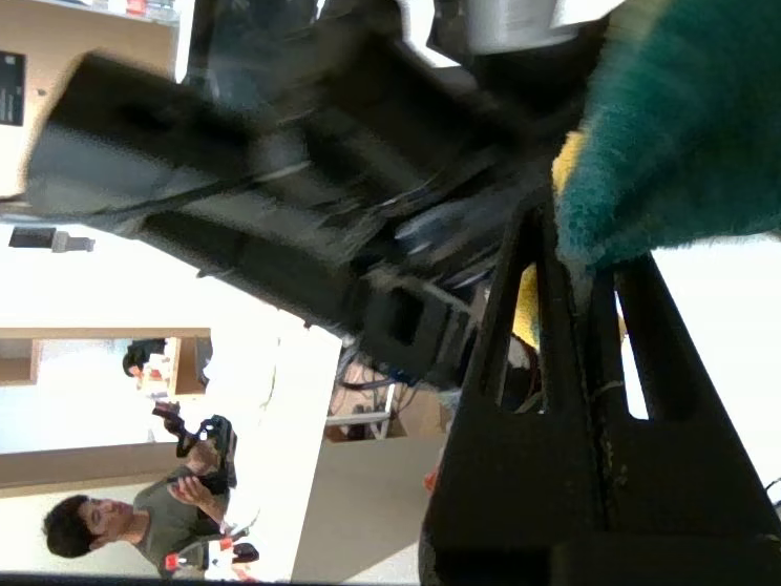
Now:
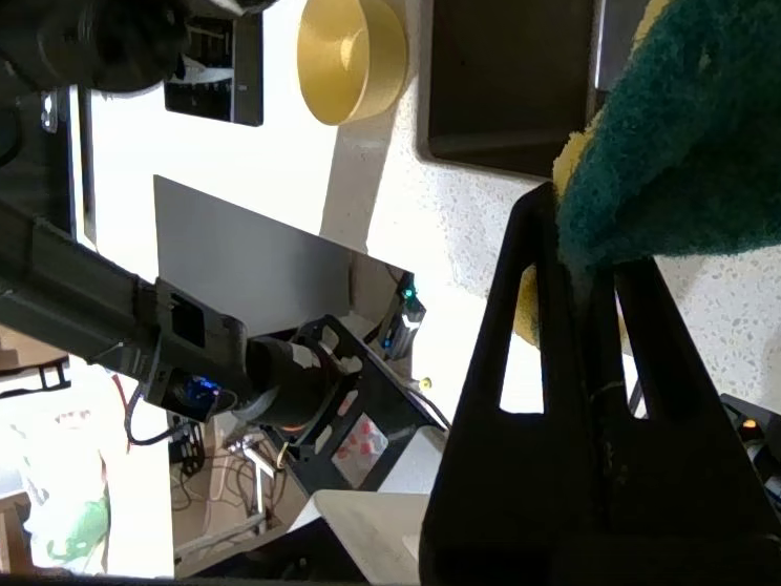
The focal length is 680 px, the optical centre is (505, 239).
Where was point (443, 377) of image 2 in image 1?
hidden
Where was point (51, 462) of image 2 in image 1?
[236, 326]
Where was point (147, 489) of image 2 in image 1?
[310, 382]
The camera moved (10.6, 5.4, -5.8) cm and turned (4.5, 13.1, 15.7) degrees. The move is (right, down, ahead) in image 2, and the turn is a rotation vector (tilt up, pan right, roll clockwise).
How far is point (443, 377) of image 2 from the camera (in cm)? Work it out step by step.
Match in image 1: hidden, so can't triangulate
Depth by eye: about 197.2 cm
